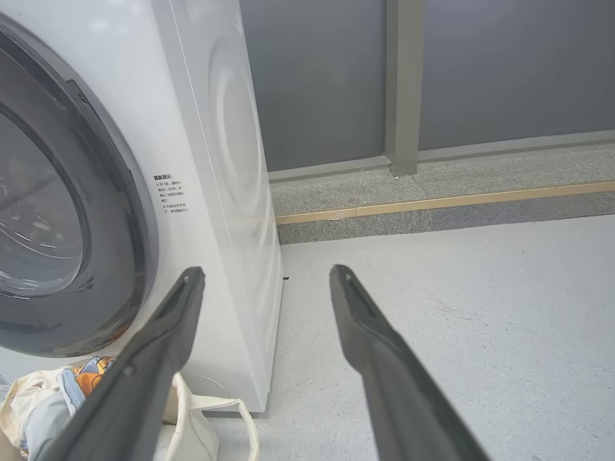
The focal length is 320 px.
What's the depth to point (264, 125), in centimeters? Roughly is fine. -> ~123 centimeters
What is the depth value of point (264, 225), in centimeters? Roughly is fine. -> ~68 centimeters
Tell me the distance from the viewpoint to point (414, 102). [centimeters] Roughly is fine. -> ~112 centimeters
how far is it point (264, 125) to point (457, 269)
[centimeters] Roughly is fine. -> ~84 centimeters
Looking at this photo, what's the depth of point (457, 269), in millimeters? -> ~940 millimeters
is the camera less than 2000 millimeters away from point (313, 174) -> Yes
